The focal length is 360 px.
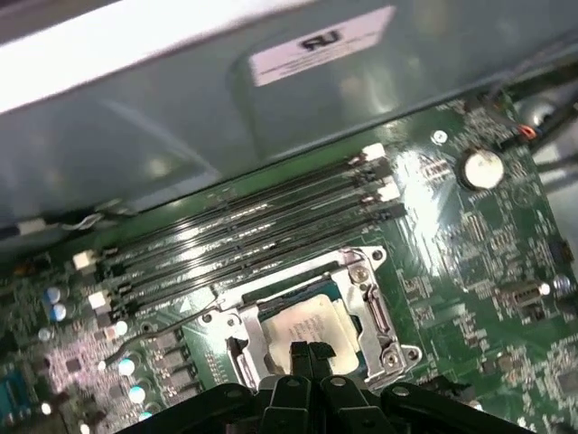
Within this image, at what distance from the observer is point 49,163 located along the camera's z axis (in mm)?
91

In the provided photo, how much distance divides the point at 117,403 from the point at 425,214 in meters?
0.189

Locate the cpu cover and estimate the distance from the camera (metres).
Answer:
(366, 303), 0.181 metres

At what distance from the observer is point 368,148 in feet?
0.555

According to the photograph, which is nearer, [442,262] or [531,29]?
[531,29]

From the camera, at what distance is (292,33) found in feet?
0.220

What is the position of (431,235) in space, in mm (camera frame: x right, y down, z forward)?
(76, 8, 187)

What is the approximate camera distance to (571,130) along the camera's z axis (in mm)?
204

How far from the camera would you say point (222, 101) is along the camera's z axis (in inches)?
3.42

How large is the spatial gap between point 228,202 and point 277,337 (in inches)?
2.83

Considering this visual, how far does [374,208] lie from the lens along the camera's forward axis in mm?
183

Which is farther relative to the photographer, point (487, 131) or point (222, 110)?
point (487, 131)

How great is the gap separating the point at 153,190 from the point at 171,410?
0.099 m

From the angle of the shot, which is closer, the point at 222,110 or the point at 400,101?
the point at 222,110

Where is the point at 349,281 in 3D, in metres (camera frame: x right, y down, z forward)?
(0.031, 0.030, 0.180)

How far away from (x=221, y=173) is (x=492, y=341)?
16.6 cm

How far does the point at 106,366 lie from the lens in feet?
0.609

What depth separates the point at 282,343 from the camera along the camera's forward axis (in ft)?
0.585
